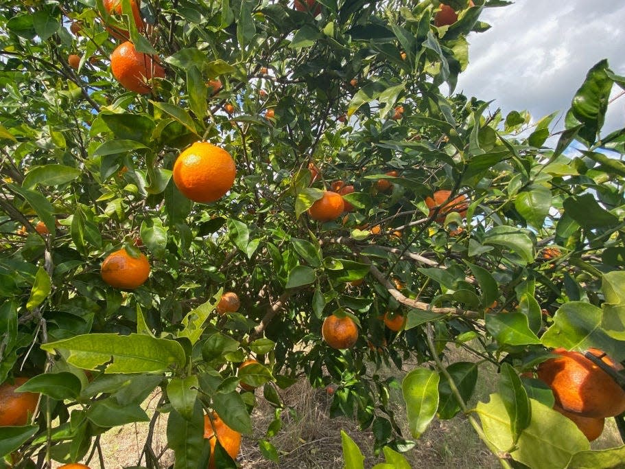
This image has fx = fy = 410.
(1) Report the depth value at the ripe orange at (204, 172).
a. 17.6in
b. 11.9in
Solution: a
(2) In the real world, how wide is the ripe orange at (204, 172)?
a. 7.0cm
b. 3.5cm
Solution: a
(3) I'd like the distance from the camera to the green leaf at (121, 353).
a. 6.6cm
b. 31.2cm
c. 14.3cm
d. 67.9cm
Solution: b
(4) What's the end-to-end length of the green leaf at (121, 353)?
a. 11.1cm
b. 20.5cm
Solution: a
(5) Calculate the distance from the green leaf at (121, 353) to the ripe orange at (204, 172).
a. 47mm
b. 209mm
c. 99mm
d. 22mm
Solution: b
